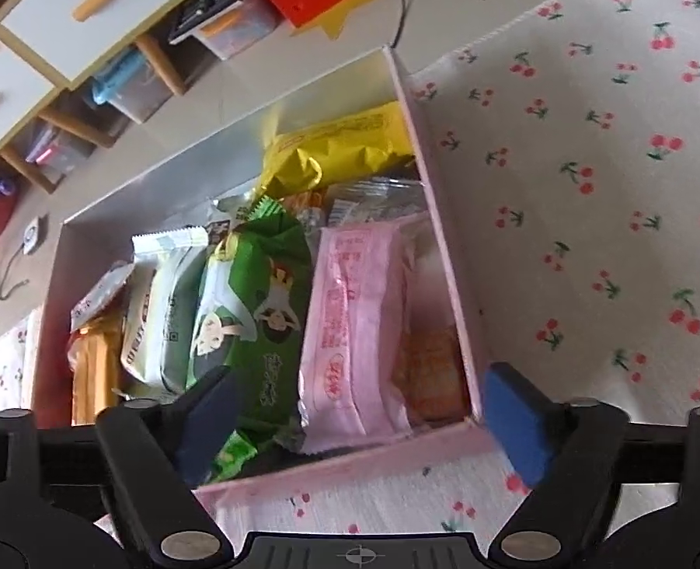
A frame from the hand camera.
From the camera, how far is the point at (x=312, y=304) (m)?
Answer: 0.218
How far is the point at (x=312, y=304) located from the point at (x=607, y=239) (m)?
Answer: 0.121
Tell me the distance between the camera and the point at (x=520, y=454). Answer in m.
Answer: 0.105
